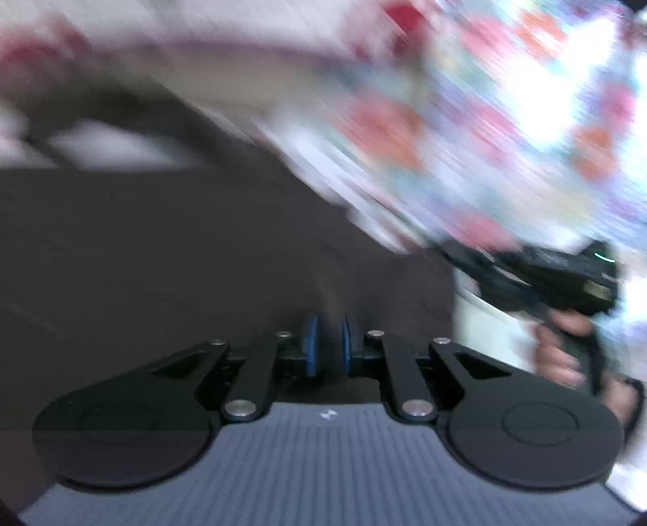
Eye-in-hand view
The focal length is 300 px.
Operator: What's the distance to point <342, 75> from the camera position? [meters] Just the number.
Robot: 0.588
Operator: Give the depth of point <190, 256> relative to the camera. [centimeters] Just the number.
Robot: 25.9
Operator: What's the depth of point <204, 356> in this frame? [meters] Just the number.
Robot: 0.088
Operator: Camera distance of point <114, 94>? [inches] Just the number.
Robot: 11.3
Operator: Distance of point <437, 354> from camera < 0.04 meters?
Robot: Nope.
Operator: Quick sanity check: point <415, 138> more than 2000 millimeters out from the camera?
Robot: Nope.
